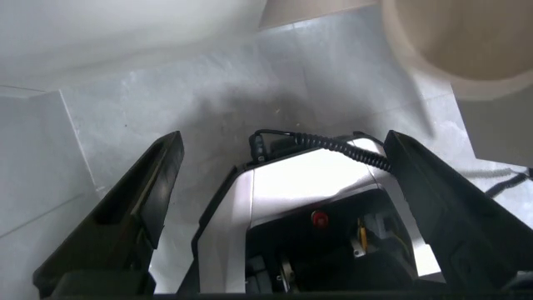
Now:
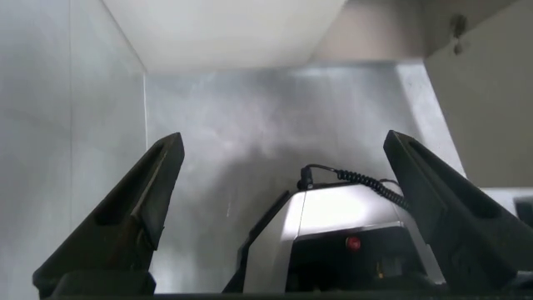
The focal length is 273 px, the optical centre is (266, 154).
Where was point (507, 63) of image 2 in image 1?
out of view
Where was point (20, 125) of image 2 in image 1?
out of view
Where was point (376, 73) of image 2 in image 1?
[358, 18]
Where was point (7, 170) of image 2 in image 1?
out of view
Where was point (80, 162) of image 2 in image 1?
out of view
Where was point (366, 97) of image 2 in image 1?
[345, 54]
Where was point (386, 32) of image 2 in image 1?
out of view
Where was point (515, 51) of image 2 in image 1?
out of view
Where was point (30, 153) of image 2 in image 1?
out of view
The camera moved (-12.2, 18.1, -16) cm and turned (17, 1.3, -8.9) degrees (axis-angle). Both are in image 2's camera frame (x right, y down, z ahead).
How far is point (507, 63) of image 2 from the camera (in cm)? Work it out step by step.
Same point in image 1: out of view, so can't triangulate
Estimated depth ≈ 60.1 cm
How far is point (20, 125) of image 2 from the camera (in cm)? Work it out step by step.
Same point in image 1: out of view, so can't triangulate
Estimated depth ≈ 31.2 cm
